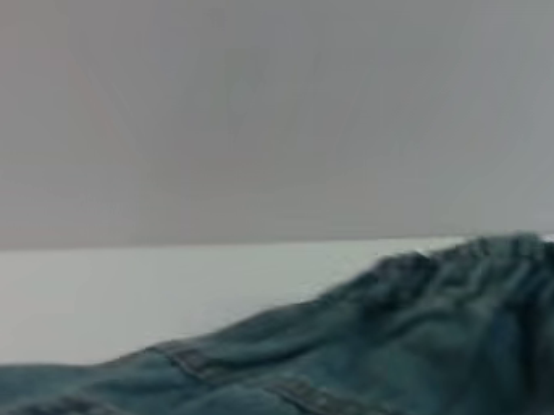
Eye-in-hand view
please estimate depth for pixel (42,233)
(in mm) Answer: Roughly 384 millimeters.
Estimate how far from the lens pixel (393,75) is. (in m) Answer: Looks like 0.398 meters.
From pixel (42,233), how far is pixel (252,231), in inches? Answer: About 3.5 inches apart.
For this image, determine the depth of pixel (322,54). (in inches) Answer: Approximately 15.0 inches.
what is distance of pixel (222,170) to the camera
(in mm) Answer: About 395 millimeters from the camera.
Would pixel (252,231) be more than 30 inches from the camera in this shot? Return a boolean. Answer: False
